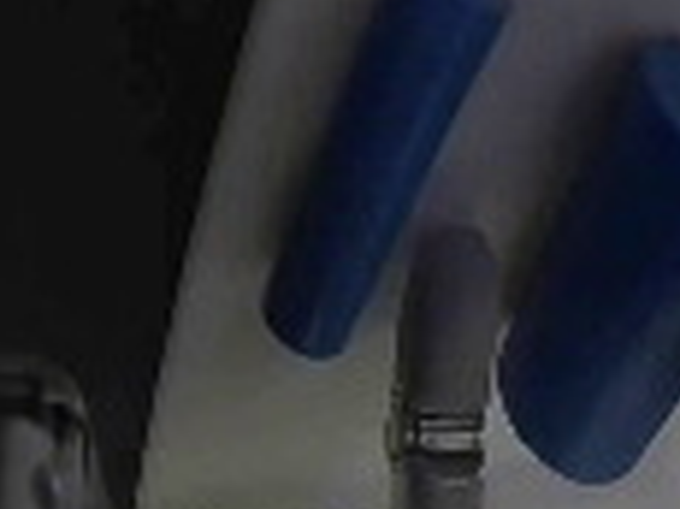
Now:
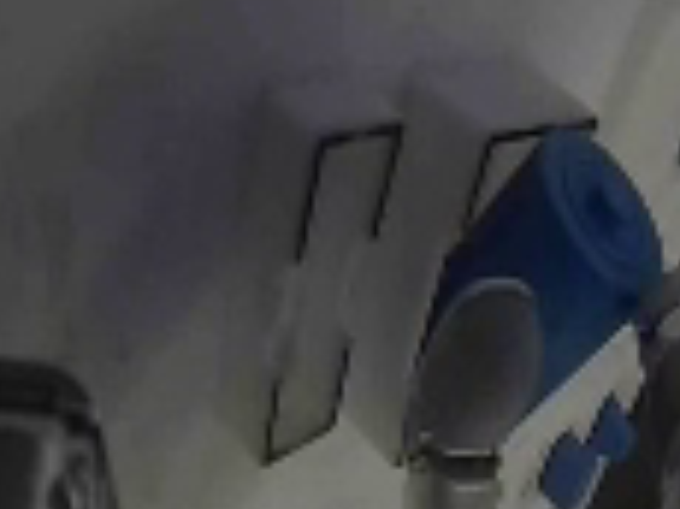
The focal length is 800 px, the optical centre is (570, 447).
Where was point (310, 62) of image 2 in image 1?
out of view
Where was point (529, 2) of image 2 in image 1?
out of view
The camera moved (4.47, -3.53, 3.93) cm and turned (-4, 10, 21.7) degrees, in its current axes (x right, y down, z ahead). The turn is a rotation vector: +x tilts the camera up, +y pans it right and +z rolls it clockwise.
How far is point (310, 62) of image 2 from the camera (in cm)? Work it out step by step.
In image 1: out of view, so can't triangulate
Estimated depth ~ 11.7 cm
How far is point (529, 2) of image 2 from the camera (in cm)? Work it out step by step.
In image 1: out of view, so can't triangulate
Estimated depth ~ 15.5 cm
